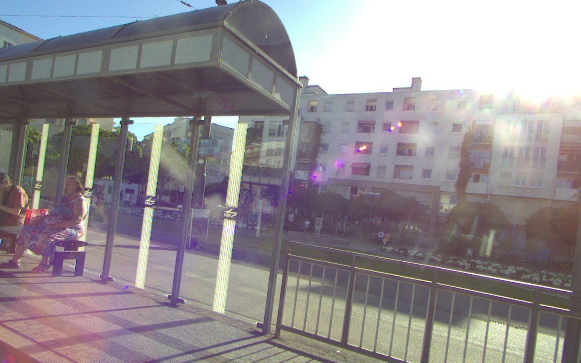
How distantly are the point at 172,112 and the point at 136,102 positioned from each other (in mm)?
683

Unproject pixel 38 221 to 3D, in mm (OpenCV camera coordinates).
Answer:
(-3448, 526, 5117)

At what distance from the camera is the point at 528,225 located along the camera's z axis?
133ft

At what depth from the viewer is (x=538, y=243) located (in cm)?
4651

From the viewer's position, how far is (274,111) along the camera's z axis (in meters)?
4.33

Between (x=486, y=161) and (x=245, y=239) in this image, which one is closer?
(x=245, y=239)

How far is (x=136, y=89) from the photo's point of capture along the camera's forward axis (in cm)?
384

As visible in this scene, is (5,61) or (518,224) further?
(518,224)

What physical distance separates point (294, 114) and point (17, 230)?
178 inches

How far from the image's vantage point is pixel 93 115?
5.66 metres

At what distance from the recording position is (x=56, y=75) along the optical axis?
392cm

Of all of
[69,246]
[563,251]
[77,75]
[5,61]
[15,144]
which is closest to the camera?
[77,75]

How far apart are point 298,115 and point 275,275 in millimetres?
6145

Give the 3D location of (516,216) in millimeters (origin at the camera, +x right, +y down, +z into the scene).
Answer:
(25242, 3884, 46103)

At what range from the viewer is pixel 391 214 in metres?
45.2

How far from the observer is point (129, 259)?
7860 millimetres

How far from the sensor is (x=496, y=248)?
95.6 ft

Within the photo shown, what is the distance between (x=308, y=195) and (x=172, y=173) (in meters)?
46.1

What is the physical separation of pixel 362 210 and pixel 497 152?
892 inches

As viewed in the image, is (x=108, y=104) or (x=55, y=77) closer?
(x=55, y=77)

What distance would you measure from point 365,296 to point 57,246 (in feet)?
19.9

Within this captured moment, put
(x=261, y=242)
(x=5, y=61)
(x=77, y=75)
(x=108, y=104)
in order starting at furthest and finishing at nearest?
(x=261, y=242) → (x=108, y=104) → (x=5, y=61) → (x=77, y=75)

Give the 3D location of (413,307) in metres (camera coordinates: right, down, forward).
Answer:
(2.51, 2.49, 8.11)
